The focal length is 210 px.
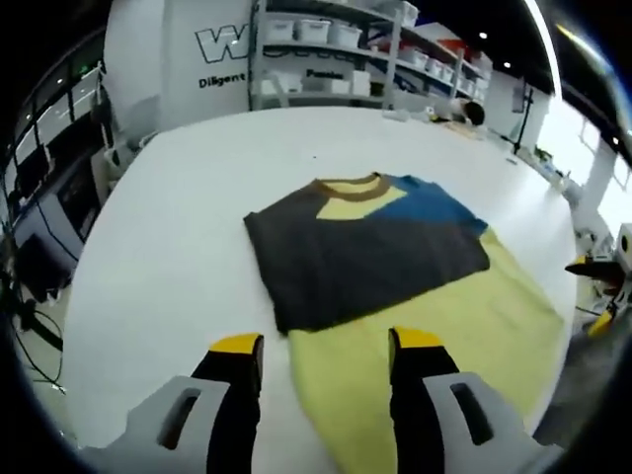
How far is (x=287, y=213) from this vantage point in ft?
0.860

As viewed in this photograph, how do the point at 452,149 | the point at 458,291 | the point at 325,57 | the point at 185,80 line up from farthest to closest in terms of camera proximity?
the point at 325,57, the point at 185,80, the point at 452,149, the point at 458,291

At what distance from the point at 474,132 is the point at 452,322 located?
1.420 metres

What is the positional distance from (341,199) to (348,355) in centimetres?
20.5

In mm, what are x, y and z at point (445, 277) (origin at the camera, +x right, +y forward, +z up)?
(142, 204, -47)

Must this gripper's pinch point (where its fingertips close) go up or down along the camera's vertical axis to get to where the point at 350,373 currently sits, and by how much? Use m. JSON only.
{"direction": "down", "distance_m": 0.056}

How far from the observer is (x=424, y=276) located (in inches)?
8.01

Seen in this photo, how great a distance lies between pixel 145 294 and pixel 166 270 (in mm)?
40

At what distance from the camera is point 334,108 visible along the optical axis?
2.845ft

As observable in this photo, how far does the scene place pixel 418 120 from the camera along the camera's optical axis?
3.081 ft

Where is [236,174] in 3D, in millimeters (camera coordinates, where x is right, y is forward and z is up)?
(-149, 340, 110)

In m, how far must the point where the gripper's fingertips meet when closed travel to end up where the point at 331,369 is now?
0.056

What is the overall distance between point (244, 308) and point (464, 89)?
4395 mm

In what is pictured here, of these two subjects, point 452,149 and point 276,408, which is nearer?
point 276,408

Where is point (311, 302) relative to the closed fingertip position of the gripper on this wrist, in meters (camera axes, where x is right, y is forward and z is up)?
(-0.005, 0.050, -0.006)

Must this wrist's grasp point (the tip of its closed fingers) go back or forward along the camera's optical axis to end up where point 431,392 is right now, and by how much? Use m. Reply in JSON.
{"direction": "back", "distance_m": 0.077}

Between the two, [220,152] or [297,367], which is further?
[220,152]

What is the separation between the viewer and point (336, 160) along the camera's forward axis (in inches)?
15.71

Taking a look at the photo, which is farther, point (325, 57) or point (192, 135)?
point (325, 57)

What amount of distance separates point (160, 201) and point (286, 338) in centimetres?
30.5

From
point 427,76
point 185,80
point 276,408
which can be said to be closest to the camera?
point 276,408

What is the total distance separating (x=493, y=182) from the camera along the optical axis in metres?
0.460

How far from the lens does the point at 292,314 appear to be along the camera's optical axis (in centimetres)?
16.6

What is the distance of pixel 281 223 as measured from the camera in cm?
24.7

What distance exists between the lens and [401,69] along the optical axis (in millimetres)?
2337

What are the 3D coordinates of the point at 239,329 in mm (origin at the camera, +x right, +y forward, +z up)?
(-69, 157, -79)

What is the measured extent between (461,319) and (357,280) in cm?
12.2
